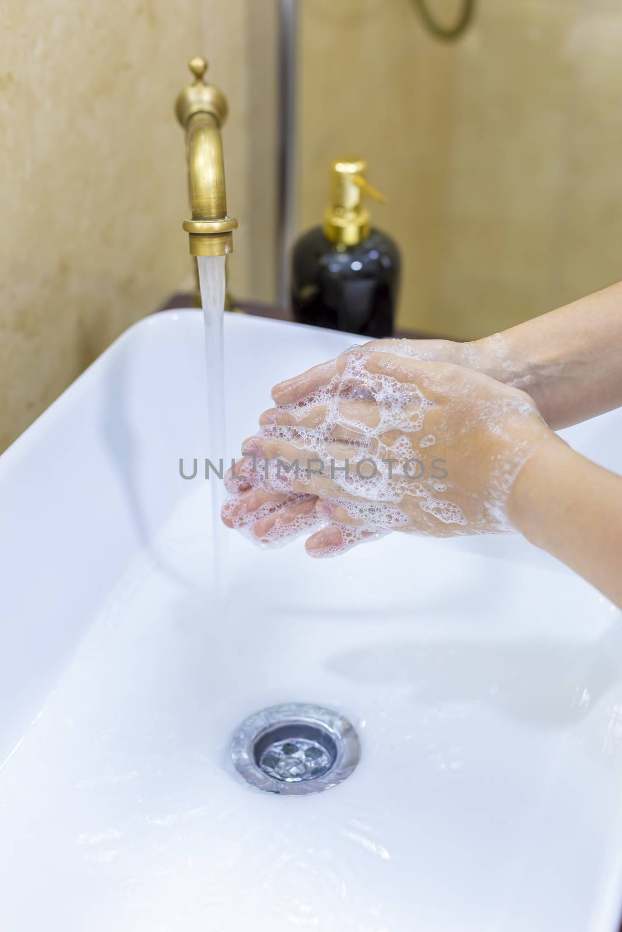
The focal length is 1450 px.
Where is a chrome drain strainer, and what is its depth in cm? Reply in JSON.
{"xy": [295, 748], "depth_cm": 93.1}
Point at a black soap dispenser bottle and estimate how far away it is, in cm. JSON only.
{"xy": [346, 262], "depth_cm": 112.2}
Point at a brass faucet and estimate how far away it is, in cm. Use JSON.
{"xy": [205, 164], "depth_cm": 91.4}
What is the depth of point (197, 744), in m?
0.92
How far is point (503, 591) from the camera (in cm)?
104.0
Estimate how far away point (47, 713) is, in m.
0.92
